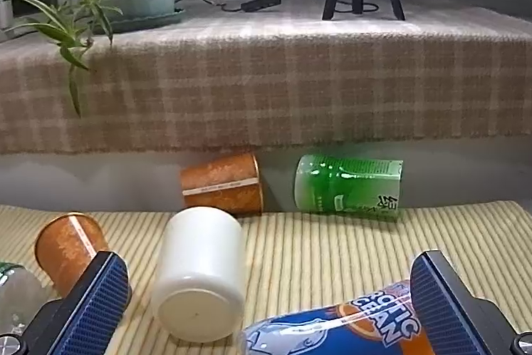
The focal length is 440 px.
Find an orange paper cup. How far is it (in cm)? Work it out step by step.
Pixel: (228, 184)
Edge pixels: (183, 195), (260, 181)
Size in the image = sqrt((260 - 183)**2 + (195 - 181)**2) = 78 px
Physical size ~ 8.4 cm
Distance = focal length * physical size / size in the image = 440 * 8.4 / 78 = 47.4 cm
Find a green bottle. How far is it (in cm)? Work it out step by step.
Pixel: (327, 184)
Edge pixels: (294, 181), (400, 190)
Size in the image = sqrt((400 - 294)**2 + (190 - 181)**2) = 106 px
Physical size ~ 11.3 cm
Distance = focal length * physical size / size in the image = 440 * 11.3 / 106 = 46.9 cm
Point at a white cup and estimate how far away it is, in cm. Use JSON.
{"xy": [200, 281], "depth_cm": 28.8}
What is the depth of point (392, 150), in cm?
50.3
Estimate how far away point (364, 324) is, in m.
0.248
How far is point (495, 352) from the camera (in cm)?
7.1
